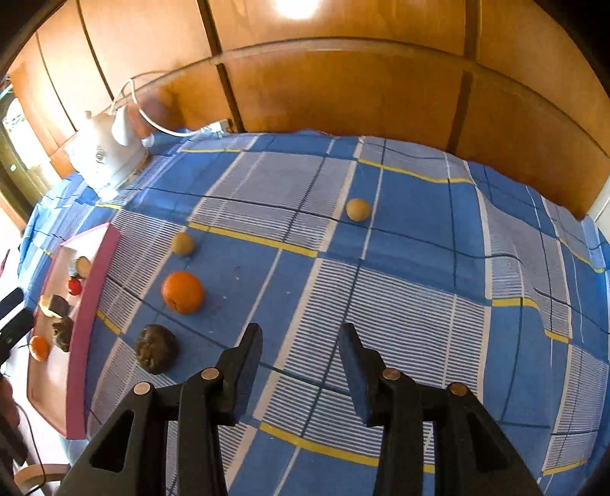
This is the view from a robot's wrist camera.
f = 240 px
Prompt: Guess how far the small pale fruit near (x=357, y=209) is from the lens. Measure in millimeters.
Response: approx. 225 millimeters

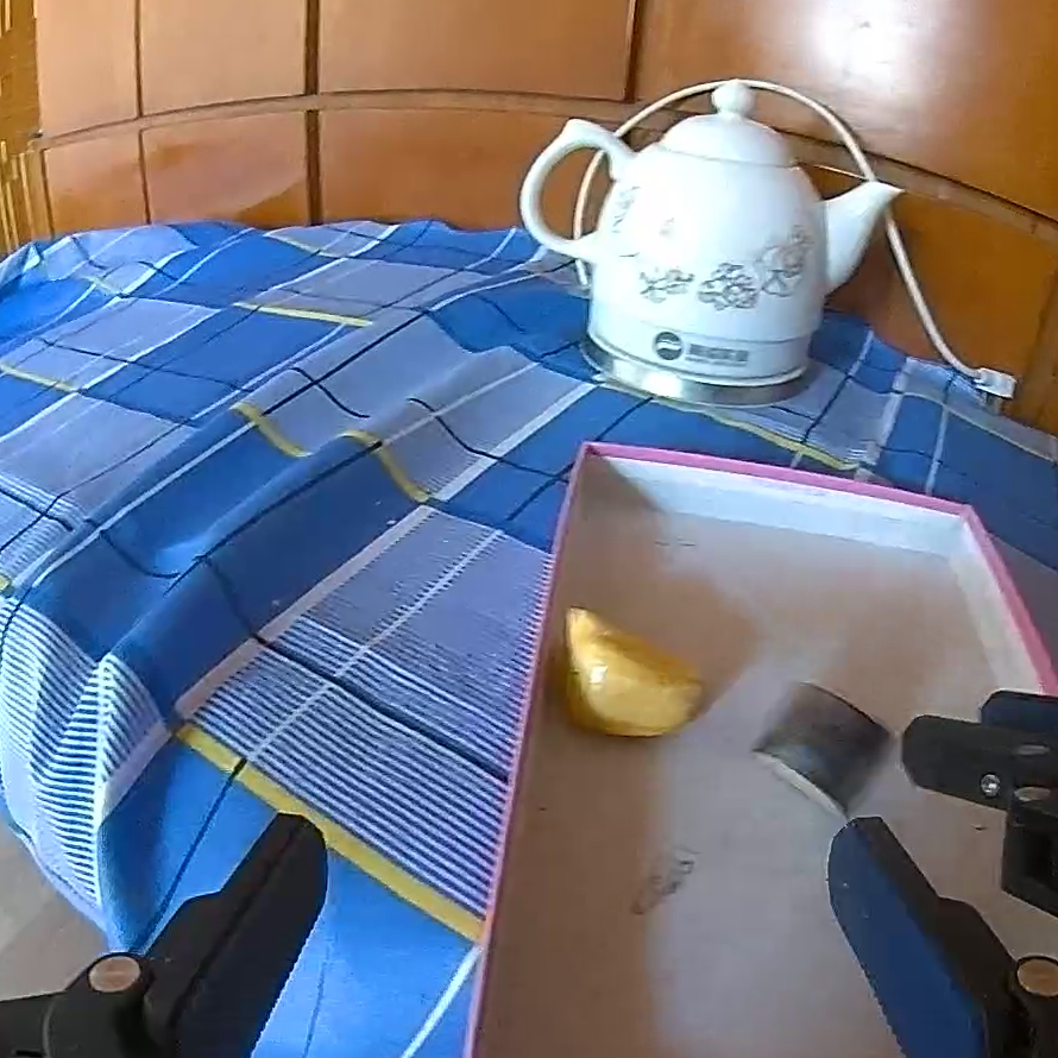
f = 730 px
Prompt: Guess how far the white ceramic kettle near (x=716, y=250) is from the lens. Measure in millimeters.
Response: approx. 367 millimeters

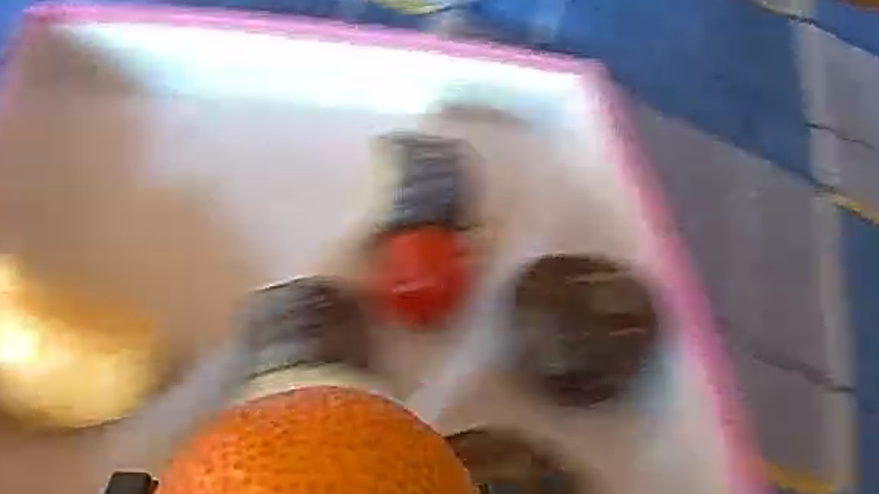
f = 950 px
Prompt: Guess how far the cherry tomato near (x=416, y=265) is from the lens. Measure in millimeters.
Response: approx. 246 millimeters

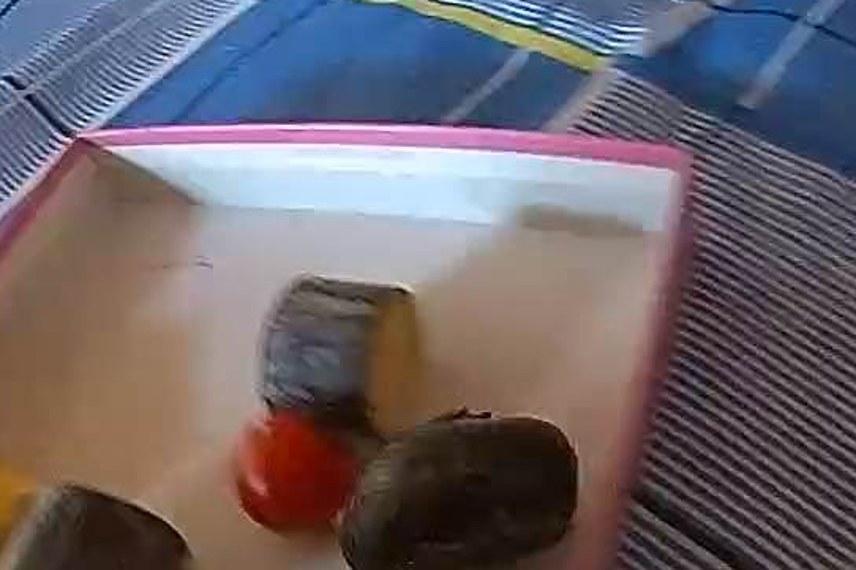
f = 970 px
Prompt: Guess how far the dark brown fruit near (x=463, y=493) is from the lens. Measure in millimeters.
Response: approx. 171 millimeters

